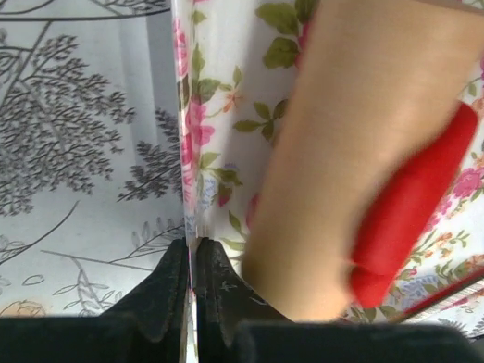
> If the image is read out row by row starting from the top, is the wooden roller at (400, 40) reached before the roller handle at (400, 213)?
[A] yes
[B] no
A
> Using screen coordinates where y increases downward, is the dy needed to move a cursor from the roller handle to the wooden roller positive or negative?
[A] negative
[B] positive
A
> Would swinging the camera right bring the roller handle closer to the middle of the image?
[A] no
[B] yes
B
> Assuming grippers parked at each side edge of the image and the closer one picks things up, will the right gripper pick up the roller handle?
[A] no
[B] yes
B
